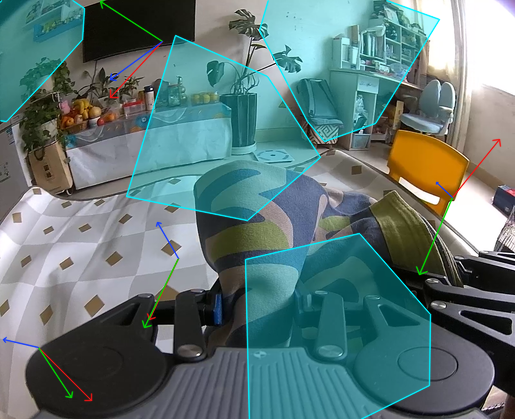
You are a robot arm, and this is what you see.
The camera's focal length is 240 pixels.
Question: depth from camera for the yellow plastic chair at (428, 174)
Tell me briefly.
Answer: Approximately 2.1 feet.

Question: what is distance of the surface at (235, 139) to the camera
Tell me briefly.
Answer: Somewhere near 5.6 feet.

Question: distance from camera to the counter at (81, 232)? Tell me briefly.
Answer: Roughly 2.1 feet.

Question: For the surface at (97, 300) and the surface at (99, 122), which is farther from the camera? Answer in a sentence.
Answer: I'd go with the surface at (99, 122).

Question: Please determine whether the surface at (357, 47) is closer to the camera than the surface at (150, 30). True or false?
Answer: False

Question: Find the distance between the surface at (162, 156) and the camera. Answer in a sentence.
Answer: I'd estimate 5.1 feet.

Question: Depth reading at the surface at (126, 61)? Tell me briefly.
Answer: Around 4.3 feet.

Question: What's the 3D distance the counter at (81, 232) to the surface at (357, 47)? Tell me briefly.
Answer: Somewhere around 8.1 feet.

